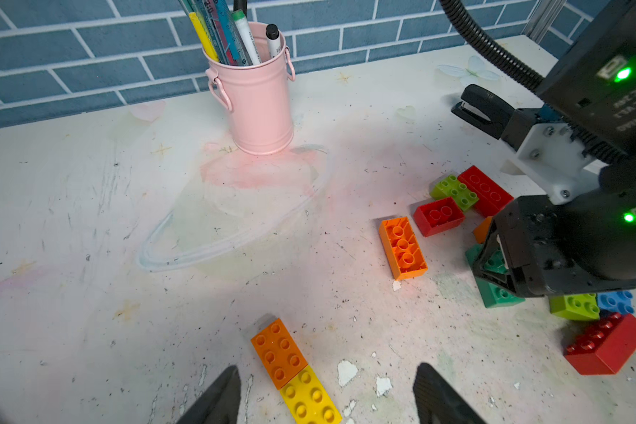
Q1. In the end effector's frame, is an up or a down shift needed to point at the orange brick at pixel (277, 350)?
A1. down

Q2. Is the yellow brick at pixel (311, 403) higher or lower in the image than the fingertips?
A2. lower

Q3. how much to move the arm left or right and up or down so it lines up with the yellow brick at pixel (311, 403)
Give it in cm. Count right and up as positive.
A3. (-1.3, -12.5)

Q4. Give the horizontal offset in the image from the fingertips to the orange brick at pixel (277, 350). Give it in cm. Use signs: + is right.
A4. -4.5

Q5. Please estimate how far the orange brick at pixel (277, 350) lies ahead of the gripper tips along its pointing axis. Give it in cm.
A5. 8.8

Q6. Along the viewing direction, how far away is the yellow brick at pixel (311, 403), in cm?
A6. 20.3

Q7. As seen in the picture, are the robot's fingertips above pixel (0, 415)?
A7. yes

